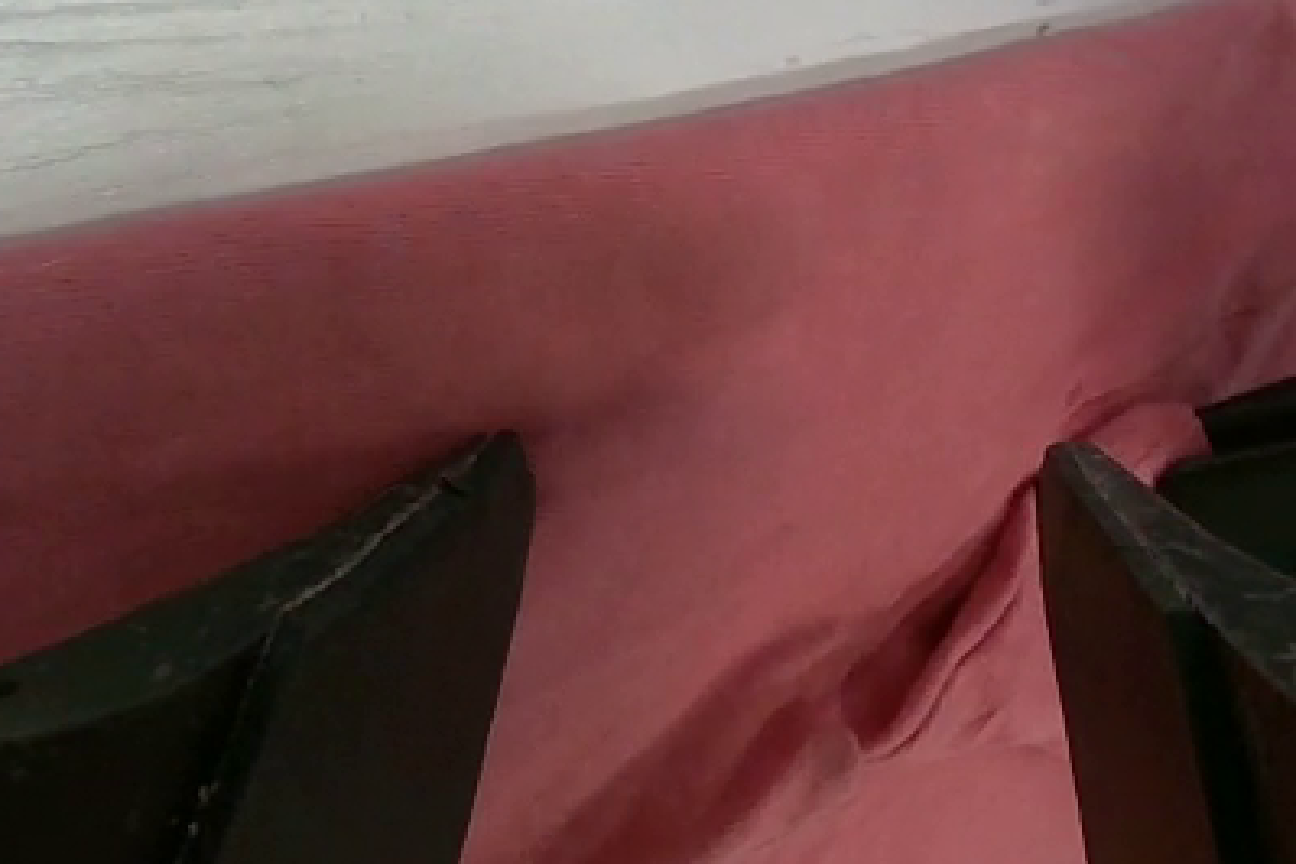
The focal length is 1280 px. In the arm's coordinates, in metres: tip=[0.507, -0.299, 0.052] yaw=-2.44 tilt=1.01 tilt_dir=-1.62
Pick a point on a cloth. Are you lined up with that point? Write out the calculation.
Cloth: pixel (787, 342)
Spot straight below the gripper: (659, 429)
Gap right in the image ≈ 0.022 m
Gap up in the image ≈ 0.008 m
Image right, in the arm's axes = (cos(yaw), sin(yaw)) = (cos(-2.44), sin(-2.44)) = (-0.764, -0.645)
Image up, in the arm's axes = (-sin(yaw), cos(yaw)) = (0.645, -0.764)
Move = gap right · image right + gap up · image up = 0.022 · (-0.764, -0.645) + 0.008 · (0.645, -0.764) = (-0.012, -0.020) m
Target = tip + move = (0.507, -0.299) + (-0.012, -0.020) = (0.495, -0.319) m
Length of the move = √((-0.012)² + (-0.020)²) = 0.023 m
Lined up (within 0.02 m)? 0.023 ≥ 0.02, so no
